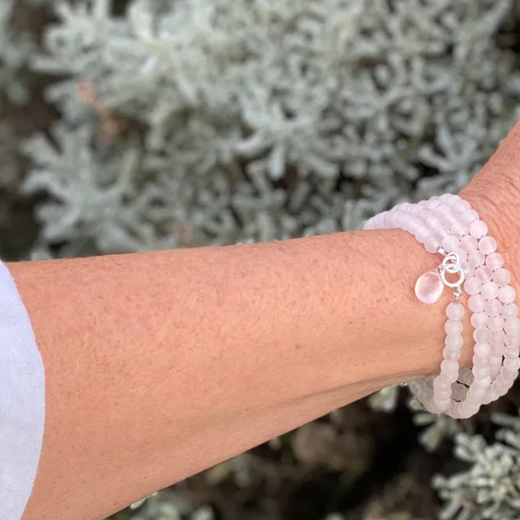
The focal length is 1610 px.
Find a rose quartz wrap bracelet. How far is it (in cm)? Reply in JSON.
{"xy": [479, 305], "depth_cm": 49.0}
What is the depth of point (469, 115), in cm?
67.4
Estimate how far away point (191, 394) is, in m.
0.472
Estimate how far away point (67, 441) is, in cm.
46.0
